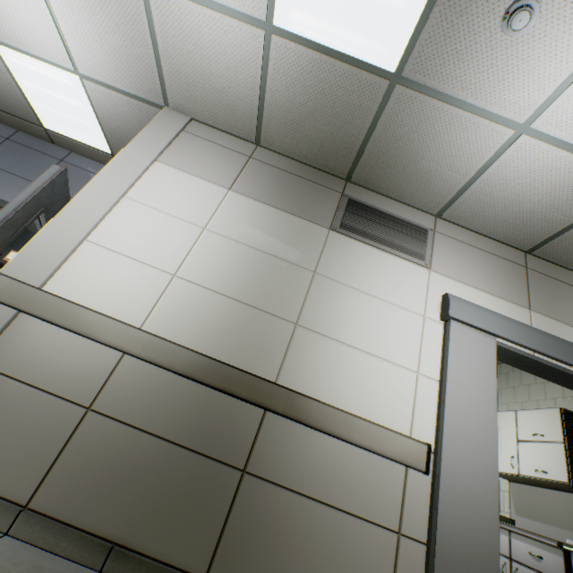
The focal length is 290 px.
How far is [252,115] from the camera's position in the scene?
107 inches

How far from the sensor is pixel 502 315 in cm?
246

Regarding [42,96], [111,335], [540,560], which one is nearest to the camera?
[111,335]

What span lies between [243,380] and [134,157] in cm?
222

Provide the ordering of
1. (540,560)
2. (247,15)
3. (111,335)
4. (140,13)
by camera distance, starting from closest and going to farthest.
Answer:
(111,335)
(247,15)
(140,13)
(540,560)

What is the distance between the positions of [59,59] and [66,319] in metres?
2.86

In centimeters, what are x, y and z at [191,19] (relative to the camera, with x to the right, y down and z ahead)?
(-74, -207, 222)

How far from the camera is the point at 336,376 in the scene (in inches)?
81.4

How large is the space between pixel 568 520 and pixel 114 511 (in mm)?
4716

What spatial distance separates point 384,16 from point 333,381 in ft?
8.03

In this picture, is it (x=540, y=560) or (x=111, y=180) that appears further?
(x=540, y=560)

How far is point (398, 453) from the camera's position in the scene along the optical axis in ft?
6.12

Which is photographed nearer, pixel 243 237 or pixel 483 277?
pixel 243 237

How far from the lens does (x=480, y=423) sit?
2.01 m

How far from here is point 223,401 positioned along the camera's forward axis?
6.12ft

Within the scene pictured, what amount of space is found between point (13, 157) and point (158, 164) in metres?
2.86

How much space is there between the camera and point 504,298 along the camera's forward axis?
2.67 meters

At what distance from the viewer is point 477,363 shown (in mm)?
2223

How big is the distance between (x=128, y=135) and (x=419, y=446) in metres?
4.31

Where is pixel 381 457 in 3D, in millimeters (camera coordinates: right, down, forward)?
(628, 1123, 1886)

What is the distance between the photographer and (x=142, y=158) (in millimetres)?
2604

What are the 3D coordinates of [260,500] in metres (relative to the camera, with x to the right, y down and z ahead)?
(-0.15, 1.25, 1.67)
